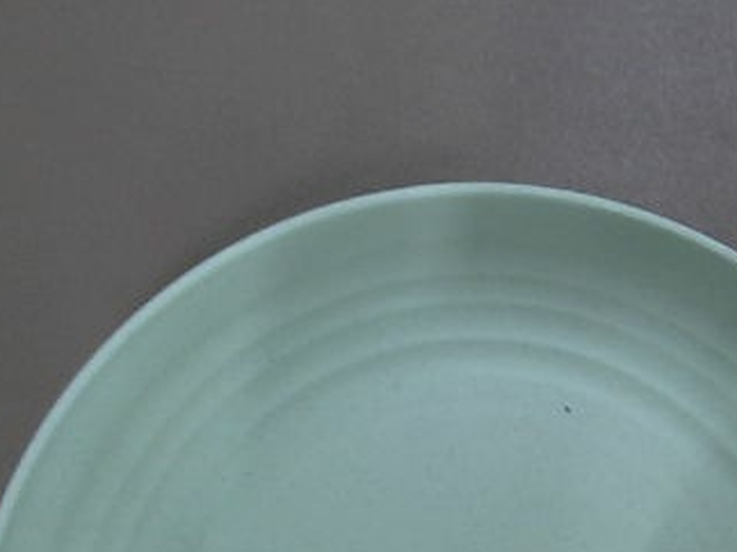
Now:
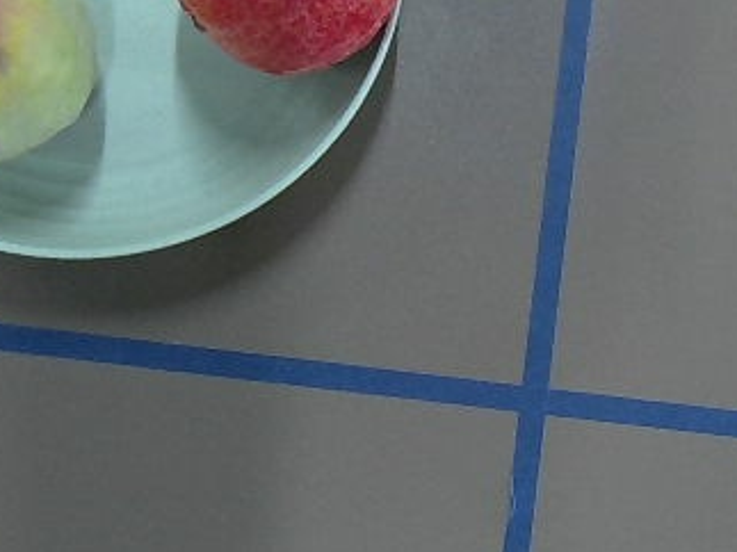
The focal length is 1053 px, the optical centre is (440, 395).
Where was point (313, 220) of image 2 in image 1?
out of view
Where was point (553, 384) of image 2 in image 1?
out of view
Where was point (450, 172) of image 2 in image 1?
out of view
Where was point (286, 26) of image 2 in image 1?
out of view
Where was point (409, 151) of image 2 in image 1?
out of view
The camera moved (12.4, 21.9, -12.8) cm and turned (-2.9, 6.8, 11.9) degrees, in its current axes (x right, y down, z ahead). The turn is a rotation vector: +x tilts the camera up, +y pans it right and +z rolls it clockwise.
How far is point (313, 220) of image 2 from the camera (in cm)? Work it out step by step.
In image 1: out of view, so can't triangulate
Depth ≈ 39.9 cm
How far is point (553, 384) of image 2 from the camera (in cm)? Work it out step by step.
In image 1: out of view, so can't triangulate
Depth ≈ 40.4 cm
